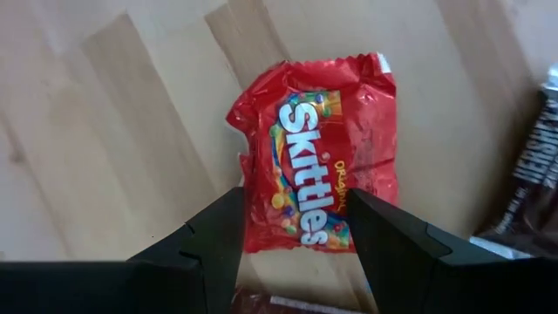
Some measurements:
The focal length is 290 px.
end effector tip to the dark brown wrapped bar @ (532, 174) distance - 8 cm
